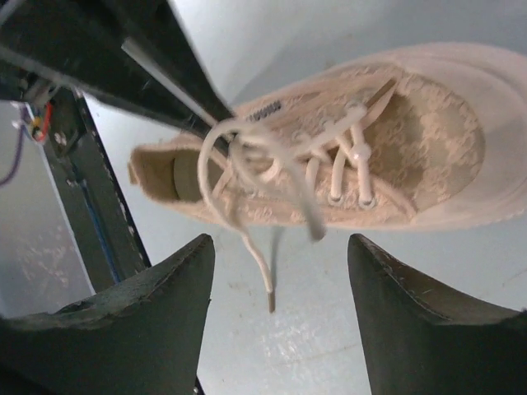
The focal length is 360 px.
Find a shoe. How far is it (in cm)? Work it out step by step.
Location: (420, 140)
Opposite edges: (325, 71), (386, 228)
Size in the image = √((386 − 325)² + (228 − 71)²) = 168 px
Actual size ≈ 8.9 cm
Distance = focal length × actual size ÷ size in the image = 360 × 8.9 ÷ 168 = 19.1 cm
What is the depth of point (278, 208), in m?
0.200
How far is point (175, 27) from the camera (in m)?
0.128
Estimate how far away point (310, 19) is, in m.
0.241
